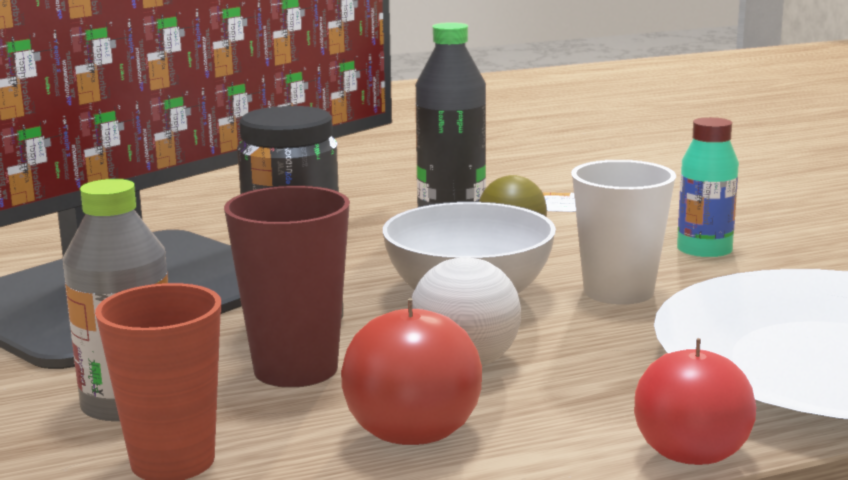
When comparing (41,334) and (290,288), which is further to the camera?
(41,334)

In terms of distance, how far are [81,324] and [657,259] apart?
406 millimetres

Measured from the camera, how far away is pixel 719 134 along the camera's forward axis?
37.43 inches

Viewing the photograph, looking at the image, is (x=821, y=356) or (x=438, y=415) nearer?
(x=438, y=415)

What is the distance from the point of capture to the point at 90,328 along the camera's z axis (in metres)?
0.708

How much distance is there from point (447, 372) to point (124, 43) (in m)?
0.368

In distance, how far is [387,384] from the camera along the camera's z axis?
25.81 inches

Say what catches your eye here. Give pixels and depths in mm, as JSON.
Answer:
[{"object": "cup", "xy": [290, 279], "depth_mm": 733}, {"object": "bottle", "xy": [450, 122], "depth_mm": 1045}]

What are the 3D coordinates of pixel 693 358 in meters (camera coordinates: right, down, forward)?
(0.143, 0.063, 0.655)

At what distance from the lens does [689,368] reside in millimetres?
648

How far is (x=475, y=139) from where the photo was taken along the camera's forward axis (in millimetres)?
1057

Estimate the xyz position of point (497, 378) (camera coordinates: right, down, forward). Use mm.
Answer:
(46, 87, 773)

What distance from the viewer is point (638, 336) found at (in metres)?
0.831

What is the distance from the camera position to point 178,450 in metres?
0.651

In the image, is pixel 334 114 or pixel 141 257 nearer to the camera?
pixel 141 257

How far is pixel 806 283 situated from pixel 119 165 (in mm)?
496

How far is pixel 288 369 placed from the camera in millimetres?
759

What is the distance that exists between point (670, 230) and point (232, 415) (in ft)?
1.509
